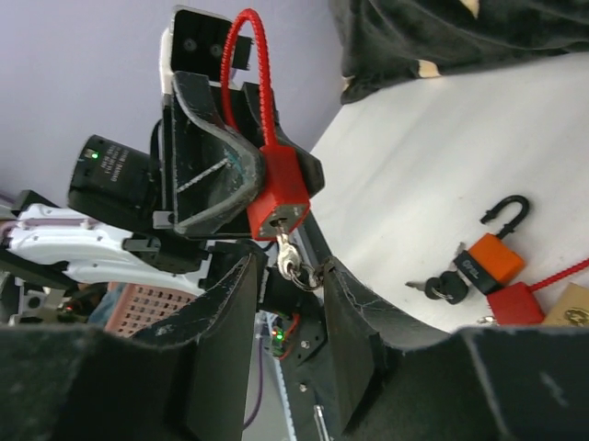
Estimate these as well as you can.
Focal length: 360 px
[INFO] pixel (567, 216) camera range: 287 millimeters
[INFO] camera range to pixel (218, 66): 250 millimeters
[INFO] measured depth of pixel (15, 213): 426 millimeters
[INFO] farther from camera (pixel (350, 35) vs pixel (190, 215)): Pixel (350, 35)
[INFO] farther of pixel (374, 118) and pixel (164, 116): Pixel (374, 118)
